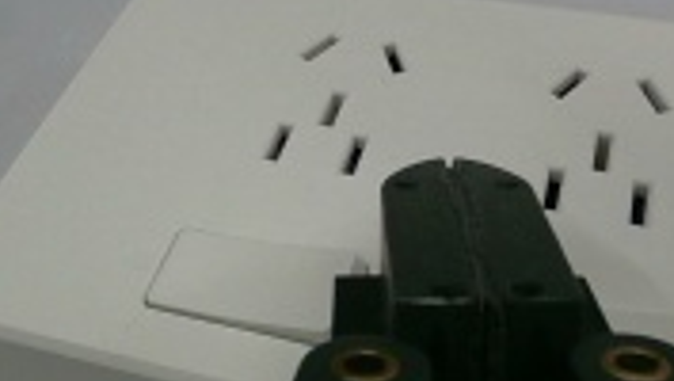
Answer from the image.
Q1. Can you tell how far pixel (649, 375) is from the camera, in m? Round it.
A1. Close to 0.07 metres.

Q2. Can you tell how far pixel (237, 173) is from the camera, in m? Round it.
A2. Close to 0.13 metres.

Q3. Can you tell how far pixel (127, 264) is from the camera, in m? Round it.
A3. Close to 0.12 metres.

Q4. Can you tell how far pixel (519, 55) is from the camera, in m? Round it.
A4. Close to 0.14 metres.

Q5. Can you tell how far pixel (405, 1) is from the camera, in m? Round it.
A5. Close to 0.15 metres.

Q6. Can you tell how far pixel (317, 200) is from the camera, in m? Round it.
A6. Close to 0.13 metres.

